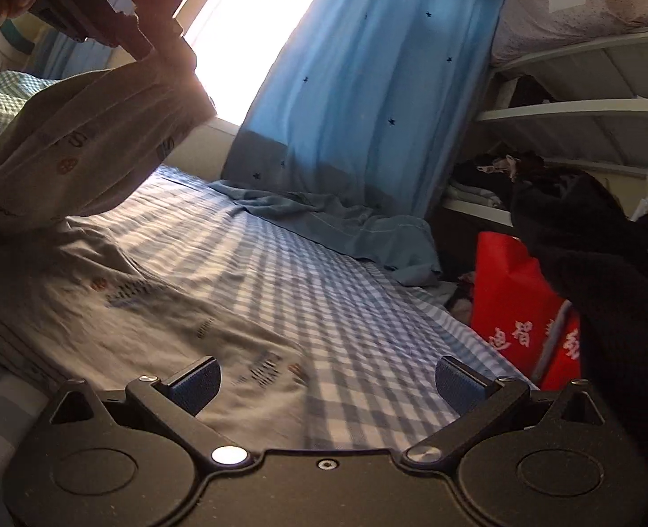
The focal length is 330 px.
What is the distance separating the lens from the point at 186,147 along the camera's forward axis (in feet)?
4.342

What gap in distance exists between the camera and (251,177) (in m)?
1.425

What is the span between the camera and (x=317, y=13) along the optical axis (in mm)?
1249

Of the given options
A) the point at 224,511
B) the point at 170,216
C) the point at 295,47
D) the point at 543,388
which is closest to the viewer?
the point at 224,511

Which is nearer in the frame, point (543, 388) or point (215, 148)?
point (543, 388)

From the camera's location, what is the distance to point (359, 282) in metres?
0.785

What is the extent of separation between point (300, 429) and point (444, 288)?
0.896 m

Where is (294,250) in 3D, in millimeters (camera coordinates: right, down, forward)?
(-71, -33, 812)

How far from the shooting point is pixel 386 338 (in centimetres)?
49.3

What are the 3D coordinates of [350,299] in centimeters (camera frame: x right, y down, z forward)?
(5.0, 6.6, 61.2)

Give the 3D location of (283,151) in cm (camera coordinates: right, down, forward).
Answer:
(-18.0, -49.5, 141.3)

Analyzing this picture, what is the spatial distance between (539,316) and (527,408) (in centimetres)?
50.7

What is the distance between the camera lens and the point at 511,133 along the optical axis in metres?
1.312

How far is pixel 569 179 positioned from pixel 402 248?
0.746m

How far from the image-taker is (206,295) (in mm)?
353

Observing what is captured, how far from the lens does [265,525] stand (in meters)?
0.038

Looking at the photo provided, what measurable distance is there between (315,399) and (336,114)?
4.529 ft

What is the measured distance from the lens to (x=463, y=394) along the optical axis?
10.1cm

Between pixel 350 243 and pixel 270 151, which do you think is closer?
pixel 350 243

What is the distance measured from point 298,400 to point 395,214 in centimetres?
134.7

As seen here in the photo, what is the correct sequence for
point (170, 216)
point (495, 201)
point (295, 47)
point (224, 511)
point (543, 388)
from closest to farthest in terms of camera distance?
point (224, 511), point (543, 388), point (170, 216), point (495, 201), point (295, 47)

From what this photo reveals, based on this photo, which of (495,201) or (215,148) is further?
(215,148)

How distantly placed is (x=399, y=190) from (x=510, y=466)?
4.978 ft
